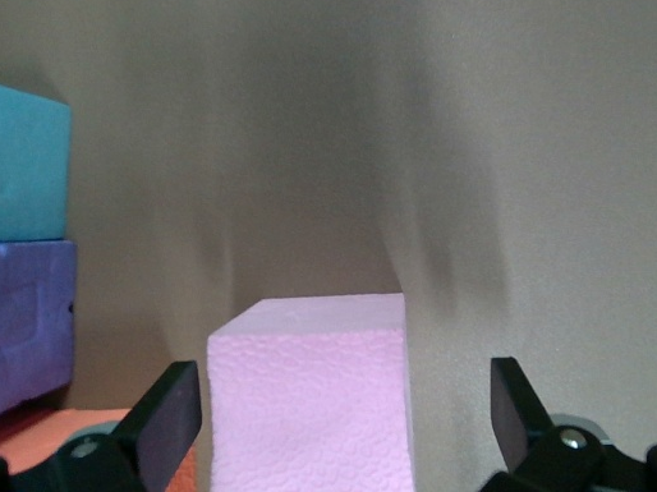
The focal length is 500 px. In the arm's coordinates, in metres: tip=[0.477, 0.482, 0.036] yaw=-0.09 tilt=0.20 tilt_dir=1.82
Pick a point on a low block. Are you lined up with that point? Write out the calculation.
Low block: at (306, 371)
Spot straight below the gripper: (346, 367)
Offset right in the image ≈ -0.009 m
Offset up in the image ≈ 0.005 m
Image right, in the arm's axes = (cos(yaw), sin(yaw)) = (cos(-0.09), sin(-0.09)) = (0.996, -0.090)
Image up, in the arm's axes = (-sin(yaw), cos(yaw)) = (0.090, 0.996)
Move = offset right × image right + offset up × image up = -0.009 × (0.996, -0.090) + 0.005 × (0.090, 0.996) = (-0.009, 0.006) m
Target = tip + move = (0.477, 0.482) + (-0.009, 0.006) = (0.468, 0.488) m
Distance to move = √((-0.009)² + 0.006²) = 0.011 m
Lined up (within 0.02 m)? 0.011 < 0.02, so yes
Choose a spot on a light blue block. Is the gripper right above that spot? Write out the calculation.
Light blue block: at (15, 128)
Spot straight below the gripper: (346, 367)
Offset right in the image ≈ -0.130 m
Offset up in the image ≈ 0.086 m
Image right, in the arm's axes = (cos(yaw), sin(yaw)) = (cos(-0.09), sin(-0.09)) = (0.996, -0.090)
Image up, in the arm's axes = (-sin(yaw), cos(yaw)) = (0.090, 0.996)
Move = offset right × image right + offset up × image up = -0.130 × (0.996, -0.090) + 0.086 × (0.090, 0.996) = (-0.122, 0.097) m
Target = tip + move = (0.477, 0.482) + (-0.122, 0.097) = (0.355, 0.579) m
Distance to move = √((-0.122)² + 0.097²) = 0.156 m
Lined up (within 0.02 m)? 0.156 ≥ 0.02, so no
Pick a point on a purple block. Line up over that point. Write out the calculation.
Purple block: at (19, 281)
Spot straight below the gripper: (346, 367)
Offset right in the image ≈ -0.125 m
Offset up in the image ≈ 0.027 m
Image right, in the arm's axes = (cos(yaw), sin(yaw)) = (cos(-0.09), sin(-0.09)) = (0.996, -0.090)
Image up, in the arm's axes = (-sin(yaw), cos(yaw)) = (0.090, 0.996)
Move = offset right × image right + offset up × image up = -0.125 × (0.996, -0.090) + 0.027 × (0.090, 0.996) = (-0.122, 0.038) m
Target = tip + move = (0.477, 0.482) + (-0.122, 0.038) = (0.355, 0.520) m
Distance to move = √((-0.122)² + 0.038²) = 0.128 m
Lined up before moving (within 0.02 m)? 0.128 ≥ 0.02, so no
